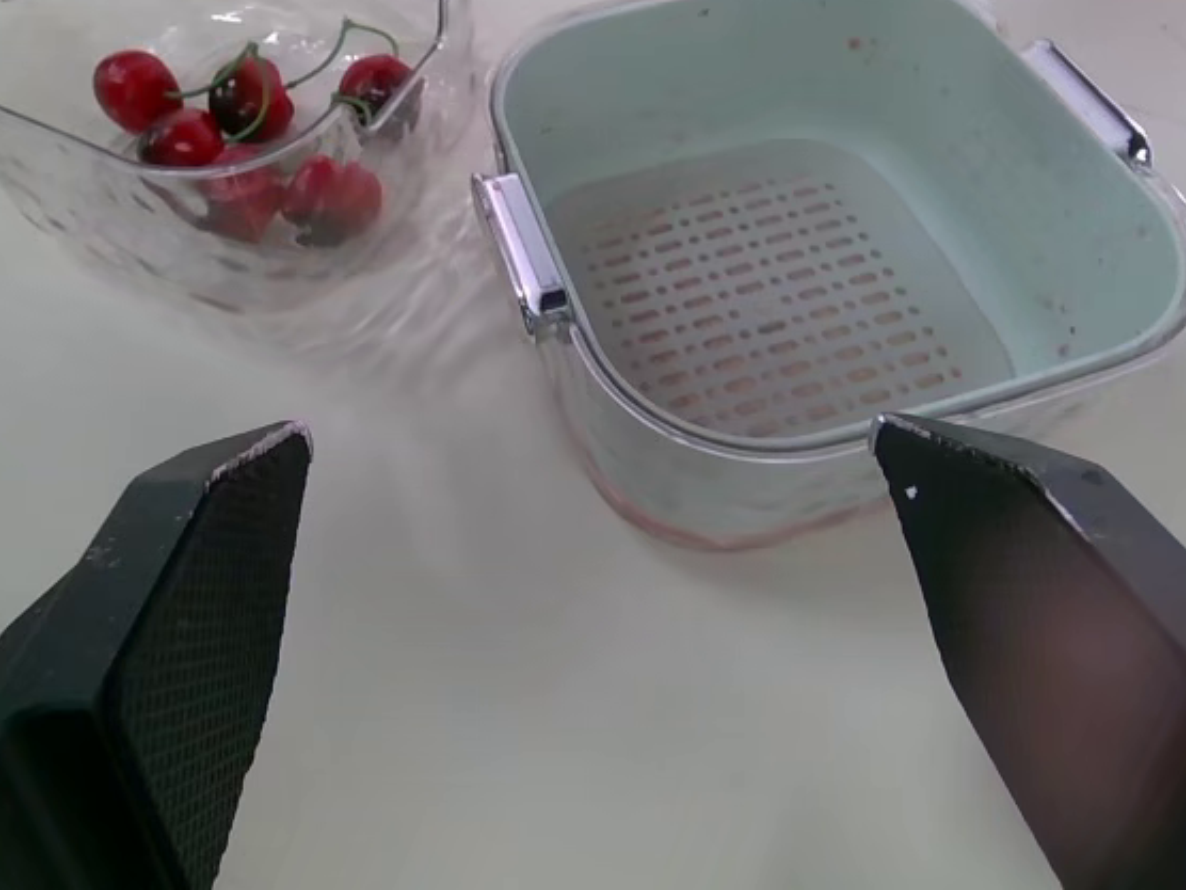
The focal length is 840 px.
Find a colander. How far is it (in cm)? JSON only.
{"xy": [796, 208], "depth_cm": 29.0}
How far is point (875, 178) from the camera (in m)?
0.295
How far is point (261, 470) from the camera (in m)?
0.082
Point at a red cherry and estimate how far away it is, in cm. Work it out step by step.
Pixel: (131, 84)
Edges: (101, 108), (165, 68)
Apparent span = √((165 - 101)² + (108 - 68)²) = 75 px
Actual span ≈ 2.6 cm
Distance from the camera = focal length × actual span / apparent span = 840 × 2.6 / 75 = 29.1 cm
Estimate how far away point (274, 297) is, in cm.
28.5
